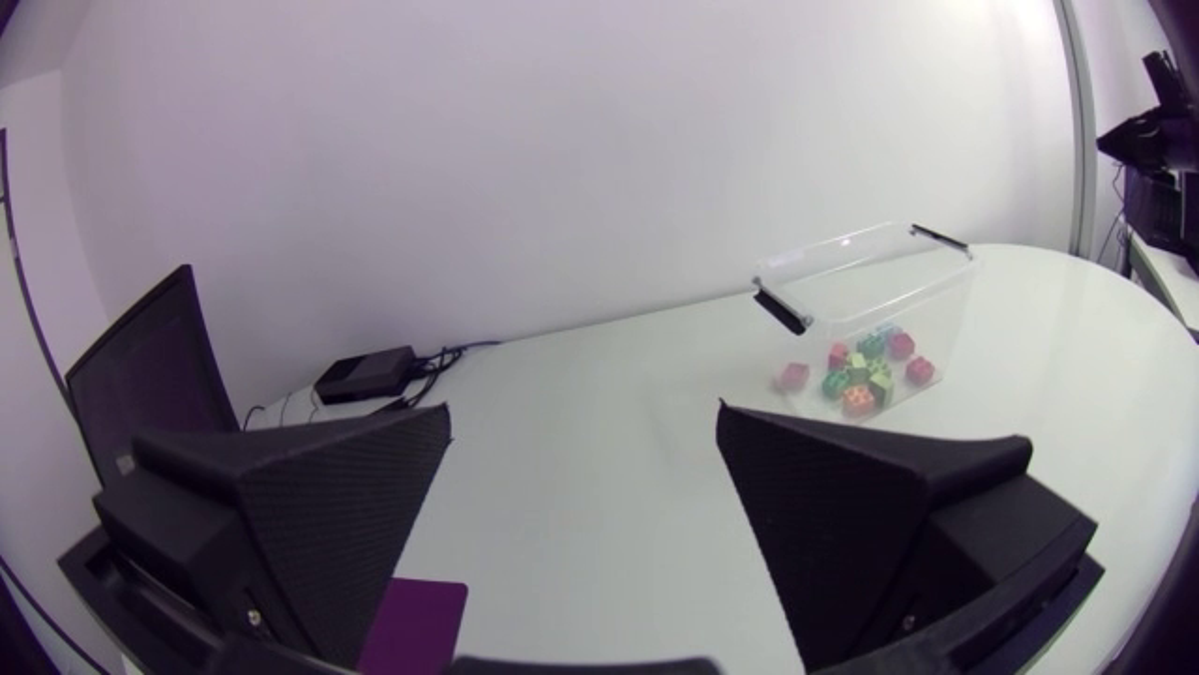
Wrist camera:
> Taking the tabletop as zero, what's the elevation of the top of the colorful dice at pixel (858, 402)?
Roughly 37 mm
